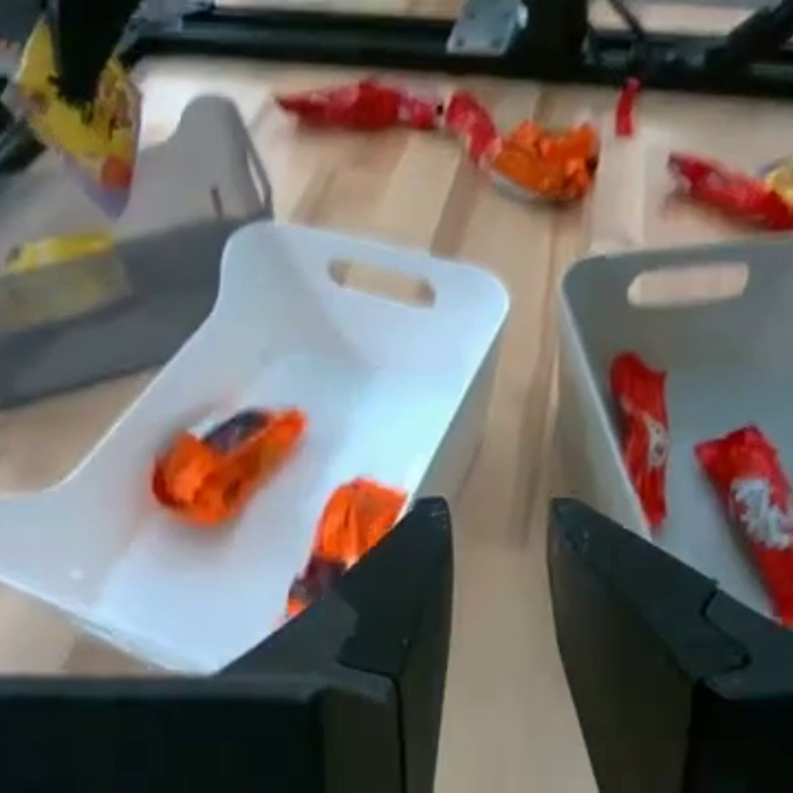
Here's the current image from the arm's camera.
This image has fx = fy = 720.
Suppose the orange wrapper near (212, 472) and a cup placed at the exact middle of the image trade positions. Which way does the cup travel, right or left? left
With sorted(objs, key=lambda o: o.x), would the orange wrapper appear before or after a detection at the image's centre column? before
